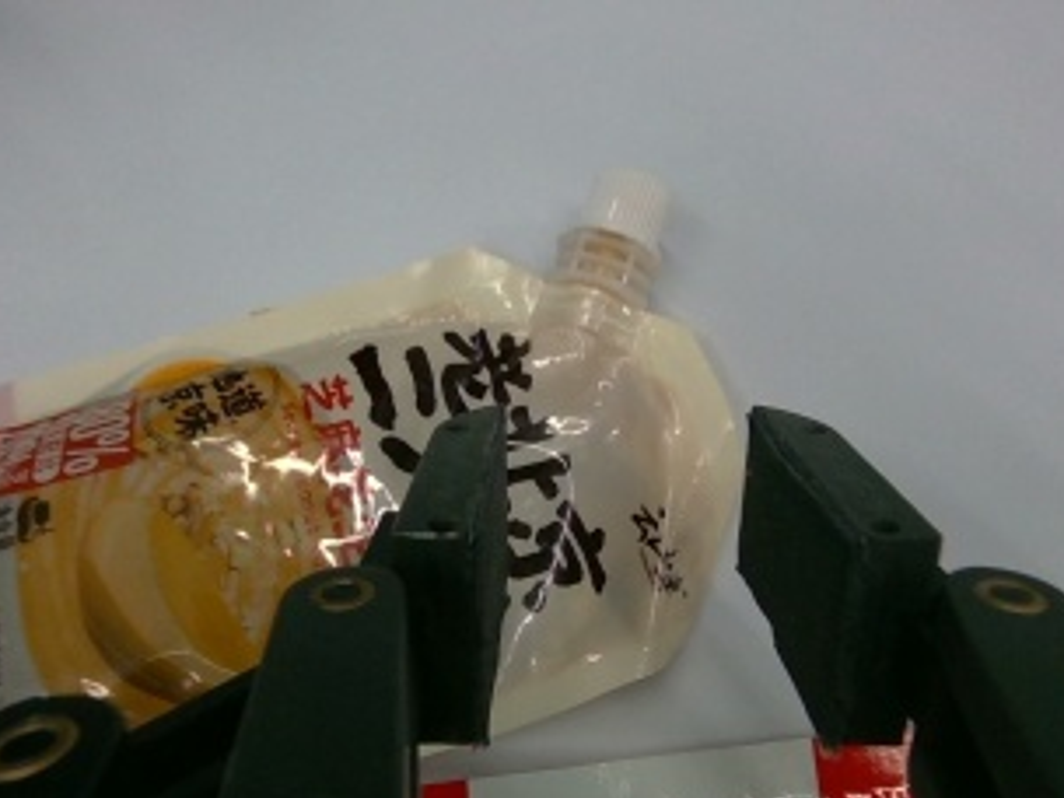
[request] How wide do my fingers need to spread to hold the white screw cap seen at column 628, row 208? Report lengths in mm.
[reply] 16 mm
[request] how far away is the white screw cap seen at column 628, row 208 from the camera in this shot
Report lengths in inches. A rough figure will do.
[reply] 6 in
